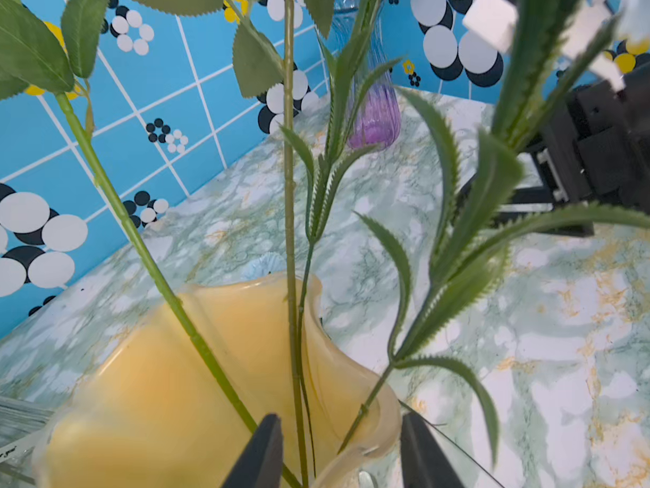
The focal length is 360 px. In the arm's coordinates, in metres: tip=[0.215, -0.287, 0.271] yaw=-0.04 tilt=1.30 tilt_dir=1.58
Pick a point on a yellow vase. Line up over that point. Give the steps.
Yellow vase: at (141, 452)
Going straight down, the gripper lands at: (356, 476)
Error right in the image ≈ -0.110 m
Error up in the image ≈ 0.024 m
Image right, in the arm's axes = (cos(yaw), sin(yaw)) = (cos(-0.04), sin(-0.04)) = (0.999, -0.040)
Image up, in the arm's axes = (-sin(yaw), cos(yaw)) = (0.040, 0.999)
Move = error right × image right + error up × image up = -0.110 × (0.999, -0.040) + 0.024 × (0.040, 0.999) = (-0.109, 0.028) m
New position = tip + move = (0.215, -0.287) + (-0.109, 0.028) = (0.106, -0.259) m
Length of the move = √((-0.109)² + 0.028²) = 0.113 m
Lined up already (within 0.02 m)? 0.113 ≥ 0.02, so no
